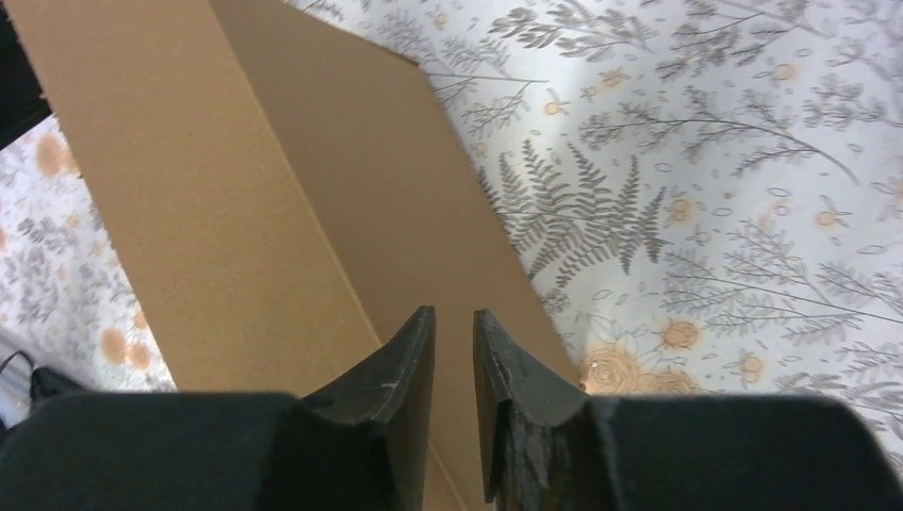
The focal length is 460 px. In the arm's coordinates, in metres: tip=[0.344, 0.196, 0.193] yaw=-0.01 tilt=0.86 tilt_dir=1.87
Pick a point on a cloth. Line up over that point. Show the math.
Cloth: pixel (678, 128)
Spot straight below the gripper: (547, 268)
Gap right in the picture ~ 0.083 m
Gap up in the picture ~ 0.092 m
Picture right, in the arm's axes = (cos(yaw), sin(yaw)) = (cos(-0.01), sin(-0.01)) = (1.000, -0.010)
Picture up, in the arm's axes = (-sin(yaw), cos(yaw)) = (0.010, 1.000)
Move = gap right * picture right + gap up * picture up = 0.083 * (1.000, -0.010) + 0.092 * (0.010, 1.000) = (0.084, 0.091) m
Target = tip + move = (0.344, 0.196) + (0.084, 0.091) = (0.428, 0.287) m
Length of the move = sqrt(0.084**2 + 0.091**2) = 0.124 m
Lined up before the move (within 0.02 m)? 0.124 >= 0.02, so no
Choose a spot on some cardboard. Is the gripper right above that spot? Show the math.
Cardboard: pixel (277, 170)
Spot straight below the gripper: (547, 268)
Gap right in the picture ~ -0.060 m
Gap up in the picture ~ 0.049 m
Picture right, in the arm's axes = (cos(yaw), sin(yaw)) = (cos(-0.01), sin(-0.01)) = (1.000, -0.010)
Picture up, in the arm's axes = (-sin(yaw), cos(yaw)) = (0.010, 1.000)
Move = gap right * picture right + gap up * picture up = -0.060 * (1.000, -0.010) + 0.049 * (0.010, 1.000) = (-0.060, 0.050) m
Target = tip + move = (0.344, 0.196) + (-0.060, 0.050) = (0.284, 0.246) m
Length of the move = sqrt((-0.060)**2 + 0.050**2) = 0.078 m
Lined up (within 0.02 m)? 0.078 >= 0.02, so no
